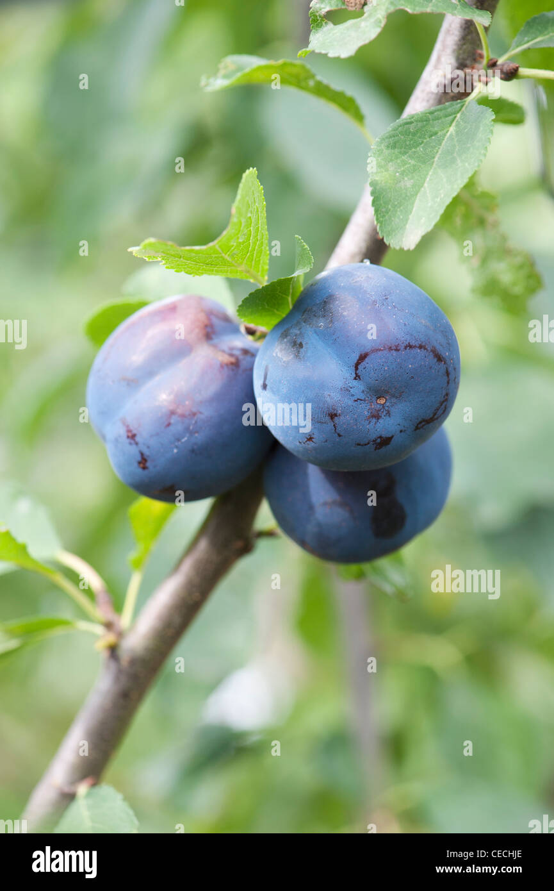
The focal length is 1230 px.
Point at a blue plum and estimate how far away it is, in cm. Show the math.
Location: (357, 370)
Endpoints: (287, 448), (426, 295)
Span in the image = sqrt((426 - 287)^2 + (448 - 295)^2) = 207 px
True span: about 4.2 cm
Depth = focal length * true span / span in the image = 1230 * 4.2 / 207 = 25.0 cm
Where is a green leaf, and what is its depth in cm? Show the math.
Location: (287, 79)
Endpoints: (219, 64), (358, 105)
Span in the image = sqrt((358 - 219)^2 + (105 - 64)^2) = 145 px
True span: about 3.4 cm
Depth = focal length * true span / span in the image = 1230 * 3.4 / 145 = 28.8 cm
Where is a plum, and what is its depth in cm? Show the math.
Location: (177, 399)
Endpoints: (164, 299), (189, 499)
Span in the image = sqrt((189 - 164)^2 + (499 - 299)^2) = 202 px
True span: about 4.5 cm
Depth = focal length * true span / span in the image = 1230 * 4.5 / 202 = 27.4 cm
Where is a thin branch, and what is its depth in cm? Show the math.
Location: (145, 652)
Endpoints: (30, 829), (260, 475)
Span in the image = sqrt((260 - 30)^2 + (829 - 475)^2) = 422 px
True span: about 10.4 cm
Depth = focal length * true span / span in the image = 1230 * 10.4 / 422 = 30.3 cm
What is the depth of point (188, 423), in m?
0.273
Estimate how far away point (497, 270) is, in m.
0.320
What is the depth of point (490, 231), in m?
0.313
